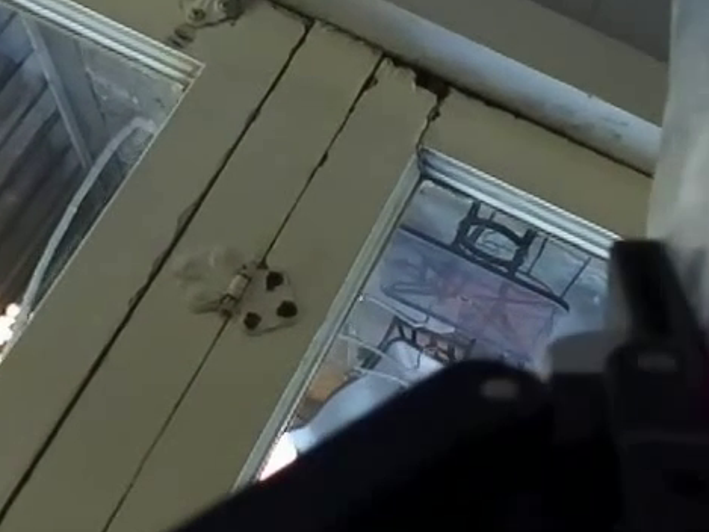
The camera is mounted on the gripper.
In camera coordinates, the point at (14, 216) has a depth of 27 inches.
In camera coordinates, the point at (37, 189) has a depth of 28 inches.
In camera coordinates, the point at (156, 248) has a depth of 25 inches.
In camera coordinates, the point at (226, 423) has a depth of 24 inches.
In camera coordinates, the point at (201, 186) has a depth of 26 inches.
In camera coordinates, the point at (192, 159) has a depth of 26 inches.
